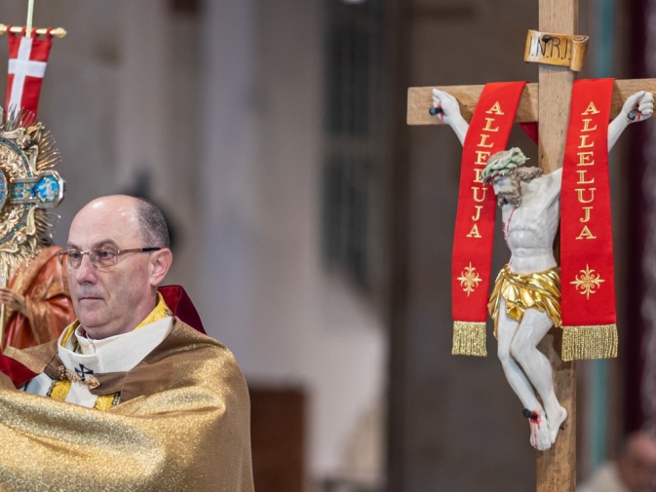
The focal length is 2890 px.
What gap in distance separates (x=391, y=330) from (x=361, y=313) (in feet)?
43.7

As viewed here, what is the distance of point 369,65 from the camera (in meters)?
26.4

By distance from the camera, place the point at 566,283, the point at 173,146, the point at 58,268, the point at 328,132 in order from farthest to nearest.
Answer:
the point at 328,132 > the point at 173,146 > the point at 58,268 > the point at 566,283

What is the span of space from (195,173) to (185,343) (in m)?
16.3

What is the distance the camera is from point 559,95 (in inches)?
238

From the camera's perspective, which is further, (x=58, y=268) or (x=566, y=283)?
(x=58, y=268)

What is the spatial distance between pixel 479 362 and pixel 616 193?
1.42 meters

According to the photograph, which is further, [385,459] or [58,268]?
[385,459]

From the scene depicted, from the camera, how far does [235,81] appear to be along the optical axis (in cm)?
2365

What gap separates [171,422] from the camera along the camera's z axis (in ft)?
19.0

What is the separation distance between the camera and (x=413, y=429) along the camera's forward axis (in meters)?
13.0

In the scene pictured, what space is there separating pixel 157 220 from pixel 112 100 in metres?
5.78

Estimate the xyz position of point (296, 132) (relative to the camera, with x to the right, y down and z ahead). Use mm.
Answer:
(-271, -991, 25060)

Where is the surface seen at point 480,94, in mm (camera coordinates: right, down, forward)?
(330, -330, 6266)

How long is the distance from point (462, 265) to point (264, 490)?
12878 mm

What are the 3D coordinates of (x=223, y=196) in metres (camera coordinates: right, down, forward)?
(-0.84, -0.40, 23.19)

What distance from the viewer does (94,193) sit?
11590mm

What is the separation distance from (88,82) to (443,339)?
218 cm

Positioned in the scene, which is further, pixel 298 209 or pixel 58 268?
pixel 298 209

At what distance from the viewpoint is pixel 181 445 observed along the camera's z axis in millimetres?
5739

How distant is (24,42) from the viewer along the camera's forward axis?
22.1 feet

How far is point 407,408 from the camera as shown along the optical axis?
1300cm

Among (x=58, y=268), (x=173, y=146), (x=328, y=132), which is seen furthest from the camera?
(x=328, y=132)
